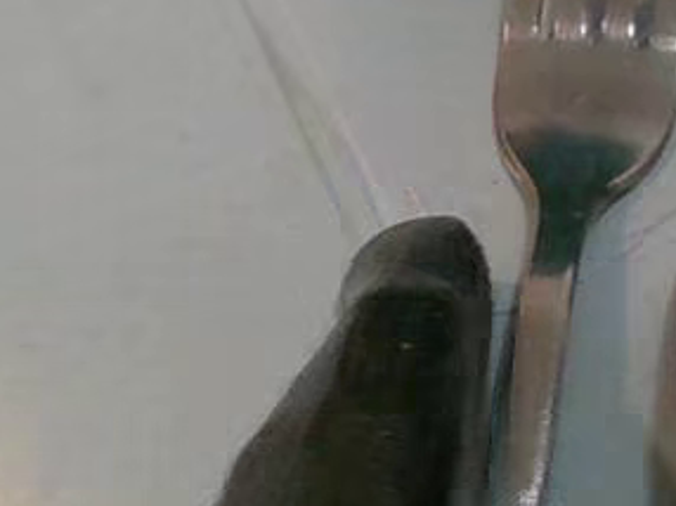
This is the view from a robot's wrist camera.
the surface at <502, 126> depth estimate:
12.0 cm.
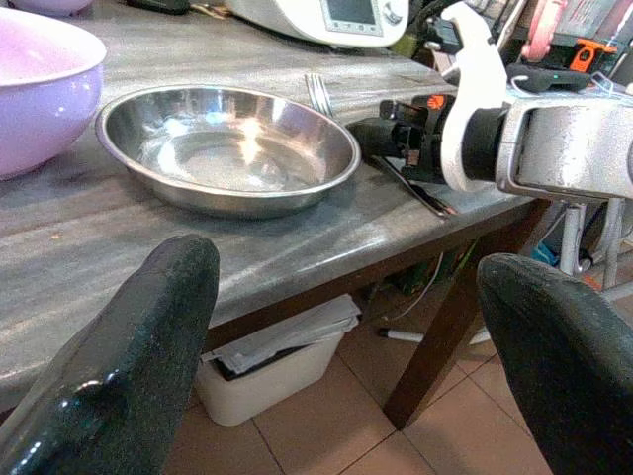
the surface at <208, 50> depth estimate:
48.3 cm.
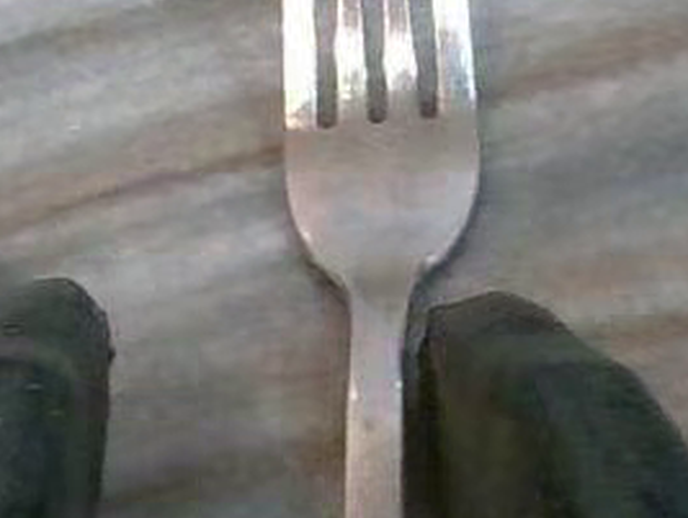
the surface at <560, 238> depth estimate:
11.0 cm.
